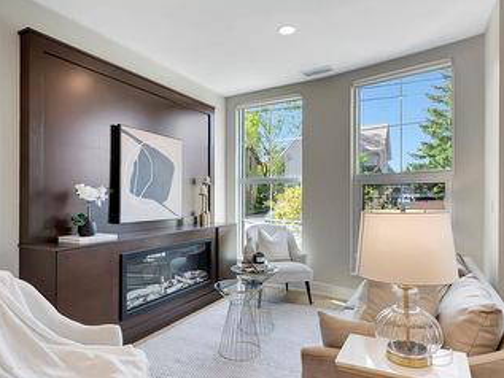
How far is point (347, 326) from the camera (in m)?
1.686
